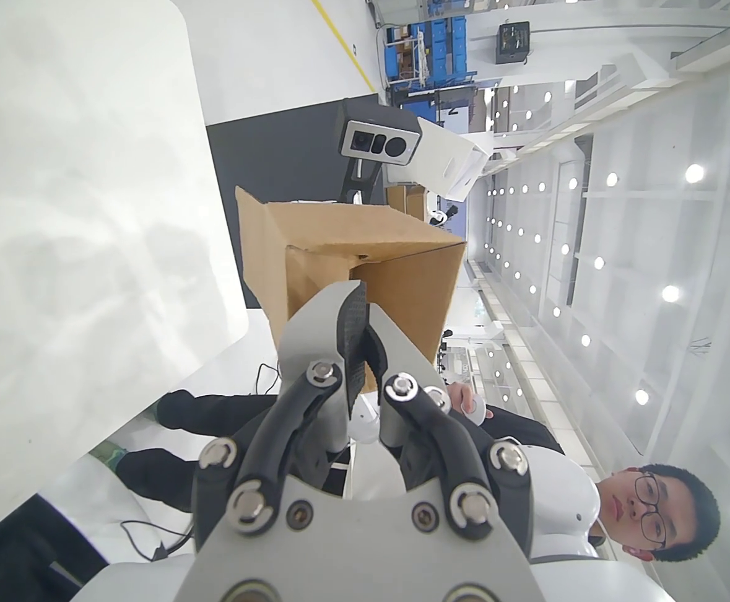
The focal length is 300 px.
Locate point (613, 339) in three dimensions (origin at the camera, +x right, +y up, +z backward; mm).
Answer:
(3778, -575, -4345)

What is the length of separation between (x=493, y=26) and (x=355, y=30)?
2.431 metres

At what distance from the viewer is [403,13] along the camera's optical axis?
14.633ft

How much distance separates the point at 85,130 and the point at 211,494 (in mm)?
481

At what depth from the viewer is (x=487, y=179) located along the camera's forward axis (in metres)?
7.308

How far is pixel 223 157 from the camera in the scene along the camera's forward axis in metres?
1.086

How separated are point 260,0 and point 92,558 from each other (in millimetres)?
2766

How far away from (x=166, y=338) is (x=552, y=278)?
7.060m

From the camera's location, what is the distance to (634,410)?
3936mm

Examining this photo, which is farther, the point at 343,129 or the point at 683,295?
the point at 683,295

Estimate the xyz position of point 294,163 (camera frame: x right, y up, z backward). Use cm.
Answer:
(-24.9, 48.6, -104.4)

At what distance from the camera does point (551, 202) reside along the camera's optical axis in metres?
6.038

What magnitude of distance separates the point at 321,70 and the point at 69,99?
122.47 inches

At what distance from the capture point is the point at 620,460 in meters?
3.920

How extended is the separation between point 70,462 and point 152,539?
2.182 ft

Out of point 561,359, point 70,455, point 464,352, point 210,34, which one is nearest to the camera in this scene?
point 70,455

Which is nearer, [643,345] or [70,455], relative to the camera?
[70,455]

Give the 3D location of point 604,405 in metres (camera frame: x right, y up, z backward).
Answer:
(3.723, -1.616, -4.390)

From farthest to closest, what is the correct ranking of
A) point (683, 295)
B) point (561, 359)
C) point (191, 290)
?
point (561, 359)
point (683, 295)
point (191, 290)

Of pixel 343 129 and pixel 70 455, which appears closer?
pixel 343 129

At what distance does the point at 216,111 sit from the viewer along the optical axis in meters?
1.485

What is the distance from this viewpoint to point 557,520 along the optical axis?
0.308 metres

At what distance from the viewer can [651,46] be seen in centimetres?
373.7
